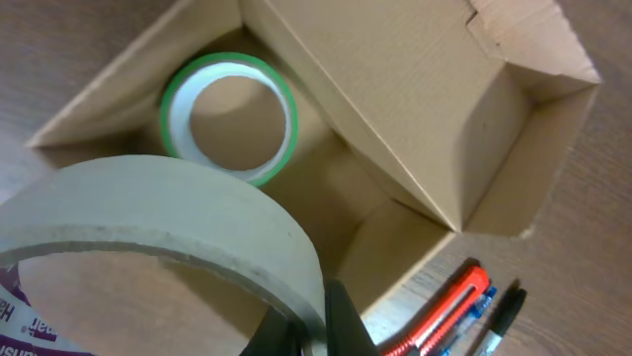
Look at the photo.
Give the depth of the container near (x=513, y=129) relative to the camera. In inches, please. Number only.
8.7
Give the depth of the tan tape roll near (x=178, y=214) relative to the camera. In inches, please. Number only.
2.5
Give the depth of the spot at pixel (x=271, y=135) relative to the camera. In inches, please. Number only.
10.5
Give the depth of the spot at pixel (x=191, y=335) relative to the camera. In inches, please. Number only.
11.2
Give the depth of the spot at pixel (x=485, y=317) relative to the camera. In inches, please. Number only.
12.4
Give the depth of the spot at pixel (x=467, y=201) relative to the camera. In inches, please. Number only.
7.7
